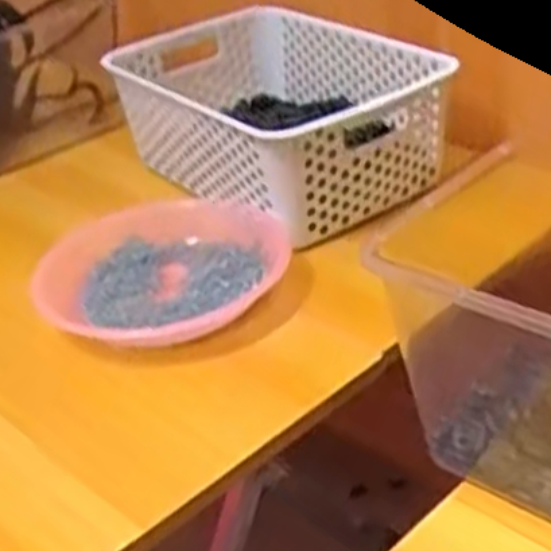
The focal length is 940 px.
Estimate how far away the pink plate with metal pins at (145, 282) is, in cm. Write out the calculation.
Endpoints: (33, 306), (290, 241)
True span ≈ 20.9 cm
Apparent span = √((290 − 33)² + (306 − 241)²) = 265 px
Depth = focal length × true span / apparent span = 940 × 20.9 / 265 = 74.1 cm
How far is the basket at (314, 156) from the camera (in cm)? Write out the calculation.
Endpoints: (101, 60), (444, 154)
True span ≈ 32.6 cm
Apparent span = √((444 − 101)² + (154 − 60)²) = 356 px
Depth = focal length × true span / apparent span = 940 × 32.6 / 356 = 86.1 cm
